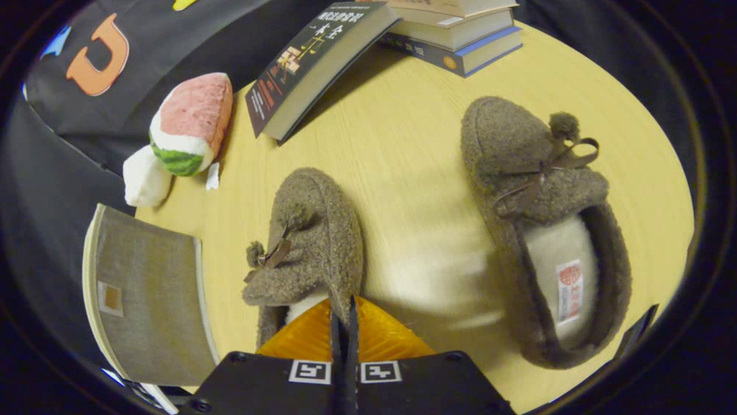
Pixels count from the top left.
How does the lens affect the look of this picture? It's a wide fisheye-style view, with curved shapes and dark edges around the frame.
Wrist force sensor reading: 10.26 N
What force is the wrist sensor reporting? 10.26 N
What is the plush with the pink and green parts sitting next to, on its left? A small white object
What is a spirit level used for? Checking whether a surface is level or upright
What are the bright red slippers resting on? The slippers are brown, and they're on a table.
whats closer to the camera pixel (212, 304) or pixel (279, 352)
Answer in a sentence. Between pixel (279, 352) and pixel (212, 304), the nearer to the camera turns out to be pixel (279, 352).
